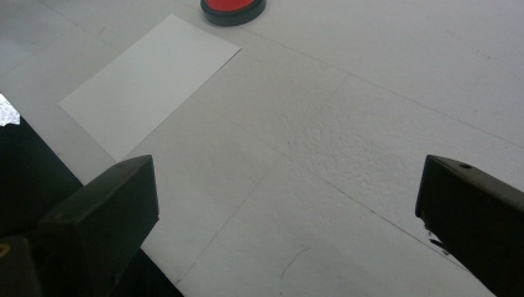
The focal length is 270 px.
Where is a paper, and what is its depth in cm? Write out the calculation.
Position in the image: (122, 102)
Endpoints: (88, 133), (200, 30)
Size in pixels = sqrt((200 - 88)**2 + (133 - 30)**2) = 152 px
Actual size ~ 14.6 cm
Distance from the camera = focal length * actual size / size in pixels = 270 * 14.6 / 152 = 25.9 cm
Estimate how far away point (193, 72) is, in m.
0.247
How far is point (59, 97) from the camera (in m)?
0.256
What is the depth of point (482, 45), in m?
0.216
